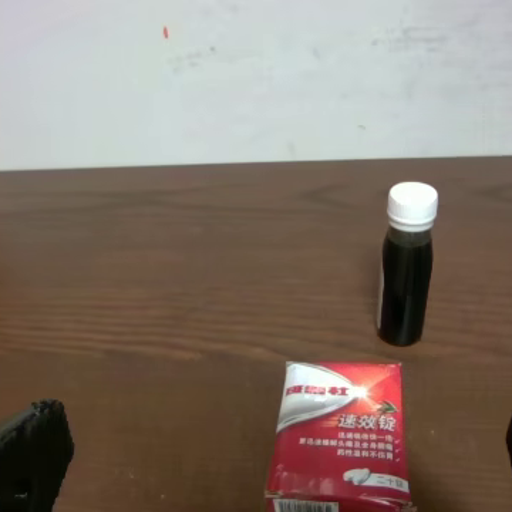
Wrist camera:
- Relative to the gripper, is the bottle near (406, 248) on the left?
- no
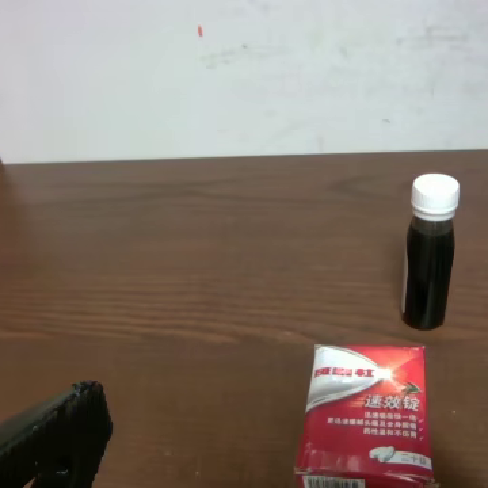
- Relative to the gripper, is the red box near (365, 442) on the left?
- no
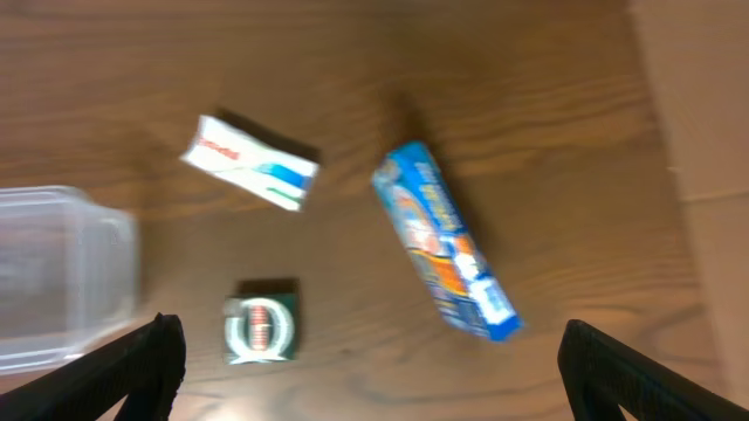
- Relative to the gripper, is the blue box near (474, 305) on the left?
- no
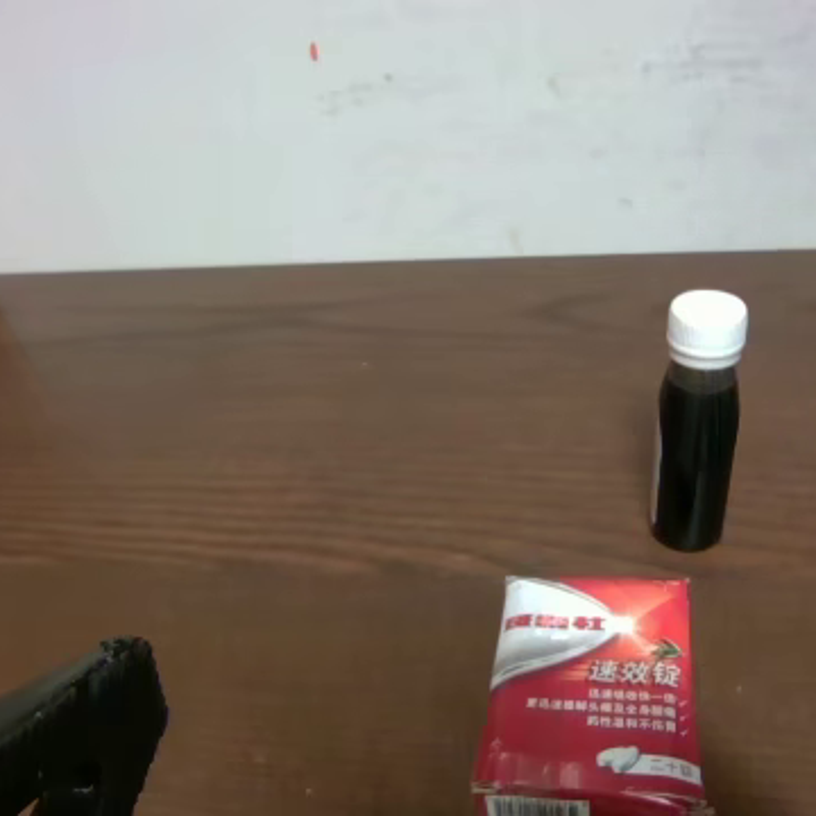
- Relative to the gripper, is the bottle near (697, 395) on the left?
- no
